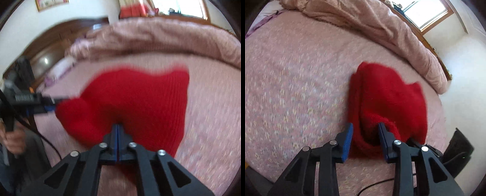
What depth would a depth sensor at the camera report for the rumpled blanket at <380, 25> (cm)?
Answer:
30.4 cm
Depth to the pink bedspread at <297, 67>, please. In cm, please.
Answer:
15.5 cm
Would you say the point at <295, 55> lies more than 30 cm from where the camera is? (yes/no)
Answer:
no
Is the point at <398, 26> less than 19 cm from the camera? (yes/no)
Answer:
no
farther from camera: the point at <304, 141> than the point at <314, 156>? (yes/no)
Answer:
yes
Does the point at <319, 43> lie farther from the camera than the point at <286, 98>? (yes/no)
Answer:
yes
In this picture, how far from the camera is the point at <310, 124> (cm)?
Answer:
13.5 cm
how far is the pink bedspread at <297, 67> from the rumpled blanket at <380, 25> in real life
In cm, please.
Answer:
37.2 cm
